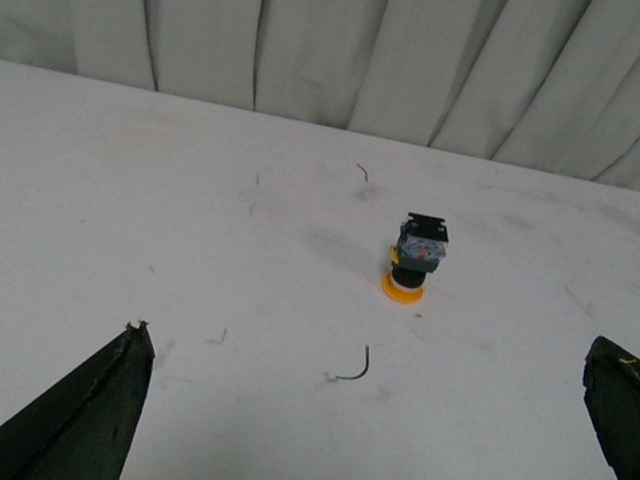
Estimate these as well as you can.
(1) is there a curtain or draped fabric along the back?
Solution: Yes, a pale grey one.
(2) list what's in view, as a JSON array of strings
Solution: ["black and yellow-orange push-button style part", "white table surface", "pale grey pleated curtain", "dark curved mark or bit of wire on the table", "two dark gripper fingers"]
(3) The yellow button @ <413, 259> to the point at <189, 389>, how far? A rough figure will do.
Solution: 0.20 m.
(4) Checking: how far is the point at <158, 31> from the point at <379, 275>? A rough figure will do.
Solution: 0.37 m.
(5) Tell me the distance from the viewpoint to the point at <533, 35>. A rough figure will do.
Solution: 0.56 m.
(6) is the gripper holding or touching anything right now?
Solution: No, the jaws are open and nothing is between them in contact.
